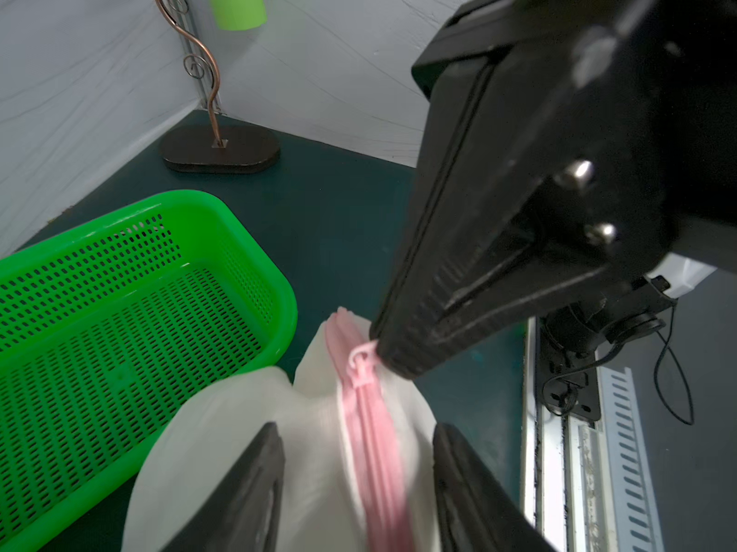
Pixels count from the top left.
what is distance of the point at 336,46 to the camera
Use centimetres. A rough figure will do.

Around 54 cm.

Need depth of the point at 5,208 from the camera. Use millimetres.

Estimated at 422 mm.

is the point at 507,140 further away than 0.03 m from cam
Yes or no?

yes

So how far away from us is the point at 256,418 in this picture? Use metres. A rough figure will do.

The depth is 0.11 m.

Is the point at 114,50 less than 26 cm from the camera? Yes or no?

no

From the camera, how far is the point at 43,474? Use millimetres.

289 mm from the camera.

